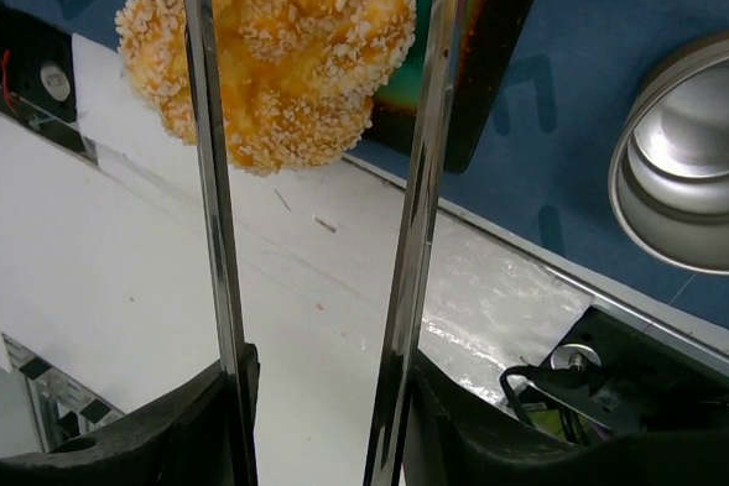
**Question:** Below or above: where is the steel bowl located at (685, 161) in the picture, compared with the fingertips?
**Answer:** above

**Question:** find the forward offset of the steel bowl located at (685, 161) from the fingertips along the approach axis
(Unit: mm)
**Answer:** 111 millimeters

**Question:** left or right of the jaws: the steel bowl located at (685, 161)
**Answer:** right

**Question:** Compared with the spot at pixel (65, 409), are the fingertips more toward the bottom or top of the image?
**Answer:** top

